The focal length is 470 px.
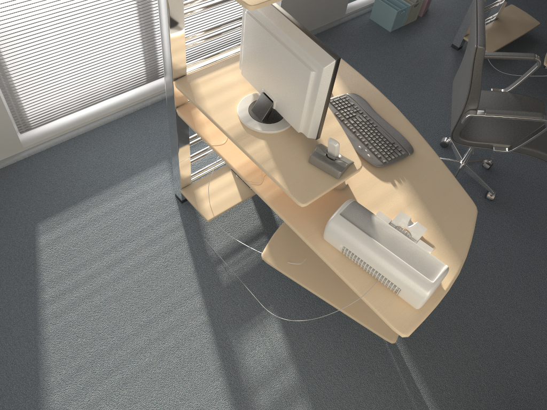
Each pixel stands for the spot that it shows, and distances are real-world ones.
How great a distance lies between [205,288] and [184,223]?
42cm

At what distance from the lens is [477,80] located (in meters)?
2.33

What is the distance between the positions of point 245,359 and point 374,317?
2.10 ft

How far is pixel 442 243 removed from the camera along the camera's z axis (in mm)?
1875

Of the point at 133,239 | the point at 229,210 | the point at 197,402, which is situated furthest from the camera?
the point at 229,210

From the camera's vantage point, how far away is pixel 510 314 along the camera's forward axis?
255 cm

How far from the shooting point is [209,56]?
215 cm

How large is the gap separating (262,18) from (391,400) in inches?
69.6

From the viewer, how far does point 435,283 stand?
5.19 ft

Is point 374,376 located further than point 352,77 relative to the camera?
No

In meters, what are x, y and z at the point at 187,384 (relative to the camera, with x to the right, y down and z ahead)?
(-0.39, 0.81, 2.15)

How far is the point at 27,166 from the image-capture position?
280 cm

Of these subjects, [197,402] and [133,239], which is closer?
[197,402]

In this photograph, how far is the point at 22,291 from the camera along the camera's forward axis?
2.33 meters

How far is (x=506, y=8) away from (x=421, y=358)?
3496 mm

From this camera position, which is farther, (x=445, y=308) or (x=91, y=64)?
(x=91, y=64)

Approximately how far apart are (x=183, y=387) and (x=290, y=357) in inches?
20.3

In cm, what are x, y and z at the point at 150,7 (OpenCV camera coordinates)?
(-74, -118, 283)

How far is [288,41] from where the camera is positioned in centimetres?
168

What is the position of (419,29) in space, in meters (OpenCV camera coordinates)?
(1.29, -1.56, 4.19)

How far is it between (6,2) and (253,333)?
1996 millimetres

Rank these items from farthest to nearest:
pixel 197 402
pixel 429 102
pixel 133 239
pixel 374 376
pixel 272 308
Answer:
pixel 429 102, pixel 133 239, pixel 272 308, pixel 374 376, pixel 197 402

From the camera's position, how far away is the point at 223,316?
236 cm
